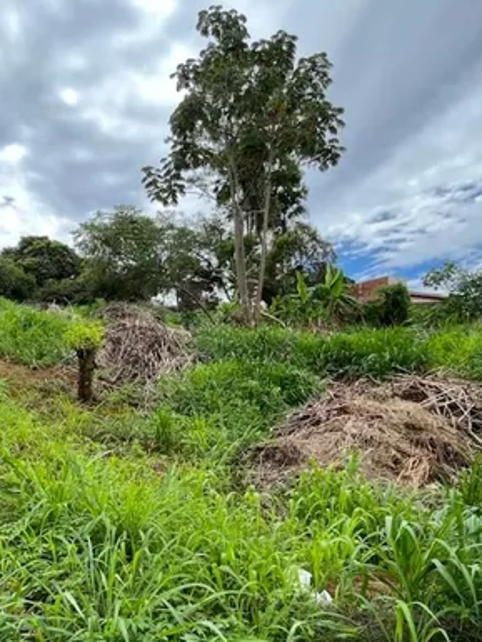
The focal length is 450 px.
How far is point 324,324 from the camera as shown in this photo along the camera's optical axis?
8.69 m

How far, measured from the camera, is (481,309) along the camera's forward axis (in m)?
9.15

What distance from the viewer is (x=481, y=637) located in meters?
1.40

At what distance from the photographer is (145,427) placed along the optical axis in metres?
3.38

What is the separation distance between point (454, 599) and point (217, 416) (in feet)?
8.20

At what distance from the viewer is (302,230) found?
18454 millimetres

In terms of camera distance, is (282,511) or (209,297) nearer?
(282,511)

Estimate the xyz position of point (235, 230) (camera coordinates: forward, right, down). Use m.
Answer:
(12.52, -0.20, -2.29)

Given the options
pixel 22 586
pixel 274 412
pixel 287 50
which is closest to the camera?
pixel 22 586

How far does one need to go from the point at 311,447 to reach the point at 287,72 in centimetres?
1093

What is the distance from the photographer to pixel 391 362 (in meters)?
5.01

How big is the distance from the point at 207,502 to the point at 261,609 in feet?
2.44

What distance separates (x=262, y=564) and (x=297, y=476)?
4.23 ft

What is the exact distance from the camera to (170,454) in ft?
10.1

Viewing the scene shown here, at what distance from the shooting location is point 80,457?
232 centimetres

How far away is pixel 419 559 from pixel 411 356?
12.3 feet

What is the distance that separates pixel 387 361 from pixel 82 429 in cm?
327

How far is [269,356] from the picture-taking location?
18.0 feet

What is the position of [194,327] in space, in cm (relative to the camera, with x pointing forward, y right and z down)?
(790, -84, 16)

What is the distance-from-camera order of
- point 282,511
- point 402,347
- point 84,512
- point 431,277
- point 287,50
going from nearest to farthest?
point 84,512
point 282,511
point 402,347
point 431,277
point 287,50

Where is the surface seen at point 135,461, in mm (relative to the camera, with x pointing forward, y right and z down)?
(2747, -675, 899)

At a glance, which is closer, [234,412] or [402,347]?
[234,412]
